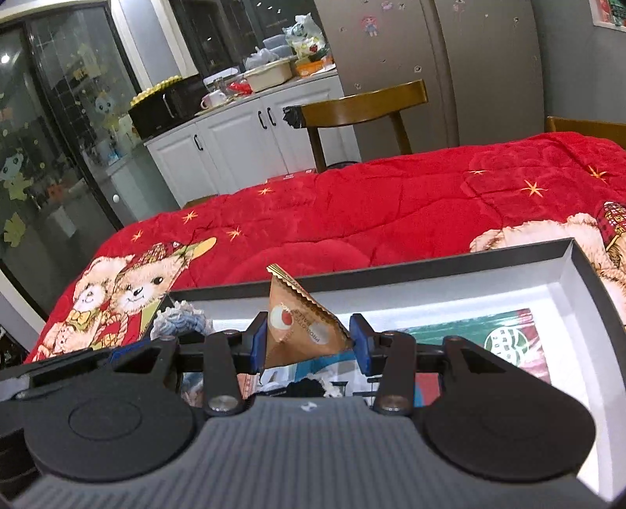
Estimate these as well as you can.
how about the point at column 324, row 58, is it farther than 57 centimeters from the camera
yes

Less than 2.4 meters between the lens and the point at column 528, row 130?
yes

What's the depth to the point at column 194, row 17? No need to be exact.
Depth: 151 centimeters.

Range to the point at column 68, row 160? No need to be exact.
It's 124 centimeters away.

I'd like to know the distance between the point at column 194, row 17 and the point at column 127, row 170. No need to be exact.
The distance is about 126 centimeters.

